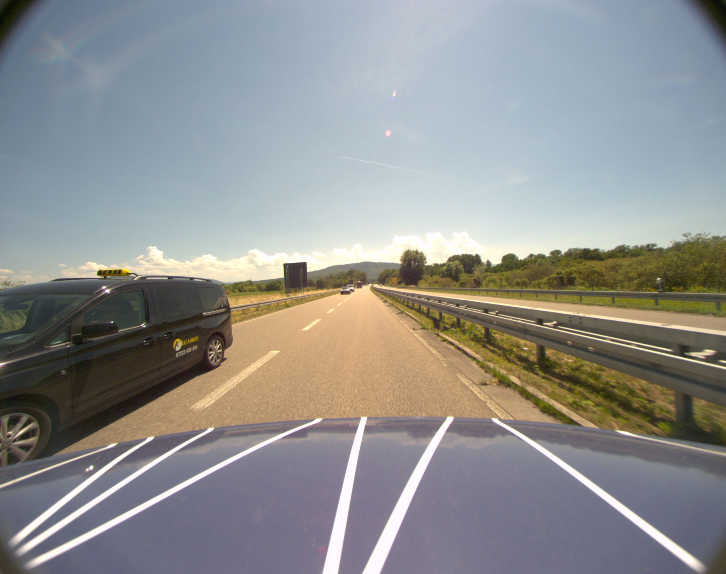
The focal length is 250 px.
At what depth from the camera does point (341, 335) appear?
8.82m

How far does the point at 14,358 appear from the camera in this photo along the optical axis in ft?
8.16

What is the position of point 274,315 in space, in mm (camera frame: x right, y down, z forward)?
(-5607, 1606, 15822)

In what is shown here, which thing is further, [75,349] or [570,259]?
[570,259]

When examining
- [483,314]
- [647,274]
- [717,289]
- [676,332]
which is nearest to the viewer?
[483,314]

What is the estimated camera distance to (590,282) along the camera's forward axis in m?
27.0

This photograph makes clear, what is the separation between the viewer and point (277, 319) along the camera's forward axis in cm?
1397

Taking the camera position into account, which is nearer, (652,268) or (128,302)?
(128,302)

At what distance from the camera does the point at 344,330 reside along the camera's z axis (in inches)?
384

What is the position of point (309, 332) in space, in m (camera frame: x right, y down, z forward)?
(-2.10, 1.60, 9.66)

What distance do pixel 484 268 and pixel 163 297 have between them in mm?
59448

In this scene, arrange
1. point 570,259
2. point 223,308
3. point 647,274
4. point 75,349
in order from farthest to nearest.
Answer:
point 570,259 → point 647,274 → point 223,308 → point 75,349

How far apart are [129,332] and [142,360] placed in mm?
503

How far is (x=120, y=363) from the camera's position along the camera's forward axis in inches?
122

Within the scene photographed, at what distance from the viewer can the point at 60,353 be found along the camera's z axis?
260cm

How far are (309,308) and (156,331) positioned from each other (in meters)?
16.6

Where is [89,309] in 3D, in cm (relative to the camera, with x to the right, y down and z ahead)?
(-340, 25, 315)

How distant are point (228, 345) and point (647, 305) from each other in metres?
17.7

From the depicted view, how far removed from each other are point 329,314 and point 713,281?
30504 millimetres

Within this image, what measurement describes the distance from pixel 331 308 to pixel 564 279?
25.2m

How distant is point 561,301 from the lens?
16379mm

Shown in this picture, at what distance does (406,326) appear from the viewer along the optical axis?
9.85 metres

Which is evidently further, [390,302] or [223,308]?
[390,302]
